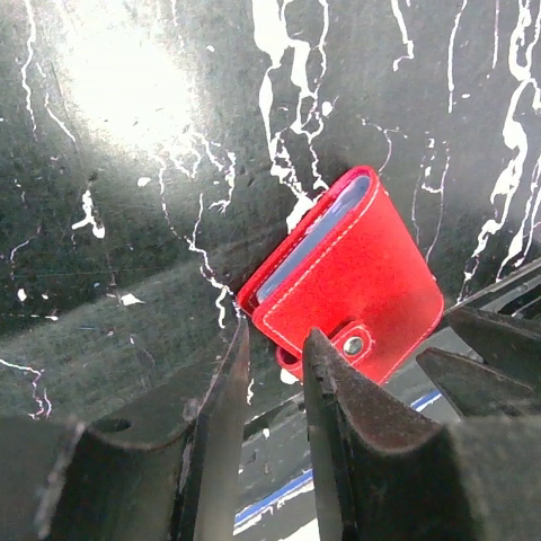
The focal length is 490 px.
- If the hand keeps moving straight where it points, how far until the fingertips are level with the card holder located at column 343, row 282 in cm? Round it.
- 4 centimeters
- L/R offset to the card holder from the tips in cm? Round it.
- 3 centimeters right
